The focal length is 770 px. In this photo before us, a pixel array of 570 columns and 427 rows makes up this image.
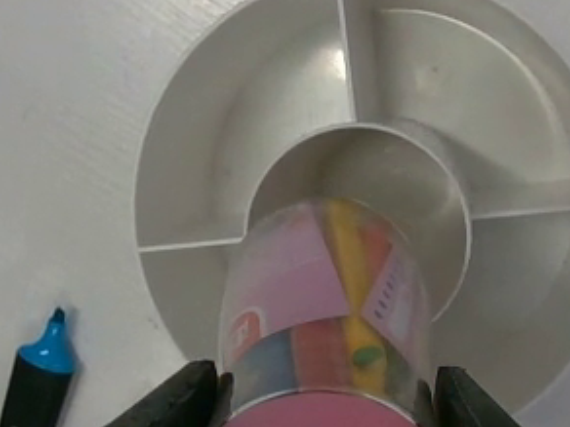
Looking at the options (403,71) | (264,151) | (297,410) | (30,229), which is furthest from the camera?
(30,229)

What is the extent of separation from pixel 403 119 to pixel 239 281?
145mm

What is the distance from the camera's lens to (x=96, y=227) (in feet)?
1.149

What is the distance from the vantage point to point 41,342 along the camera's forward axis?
13.94 inches

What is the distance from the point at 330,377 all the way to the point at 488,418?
2.5 centimetres

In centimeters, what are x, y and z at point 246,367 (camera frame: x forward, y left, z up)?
(12.9, 0.6, -2.6)

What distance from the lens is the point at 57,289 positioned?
35.9cm

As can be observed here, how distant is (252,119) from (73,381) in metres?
0.154

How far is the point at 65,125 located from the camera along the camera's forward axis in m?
0.347

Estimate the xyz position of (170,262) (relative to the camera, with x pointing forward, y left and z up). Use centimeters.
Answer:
(25.6, 3.7, -1.6)

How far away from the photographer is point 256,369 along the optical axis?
0.413 ft

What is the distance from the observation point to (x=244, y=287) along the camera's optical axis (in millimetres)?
161

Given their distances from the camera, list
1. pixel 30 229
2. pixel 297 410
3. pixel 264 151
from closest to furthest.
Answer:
pixel 297 410
pixel 264 151
pixel 30 229

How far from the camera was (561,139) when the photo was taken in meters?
0.276

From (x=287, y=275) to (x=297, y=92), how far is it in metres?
0.167

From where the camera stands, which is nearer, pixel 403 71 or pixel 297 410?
pixel 297 410

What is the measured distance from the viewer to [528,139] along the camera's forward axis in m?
0.283

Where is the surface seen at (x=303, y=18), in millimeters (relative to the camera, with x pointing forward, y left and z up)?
(262, -7, 65)

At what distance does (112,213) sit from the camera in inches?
13.69

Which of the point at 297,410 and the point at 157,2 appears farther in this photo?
the point at 157,2

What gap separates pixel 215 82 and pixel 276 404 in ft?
0.567

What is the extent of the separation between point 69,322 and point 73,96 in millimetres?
102

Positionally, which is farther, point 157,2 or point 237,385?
point 157,2
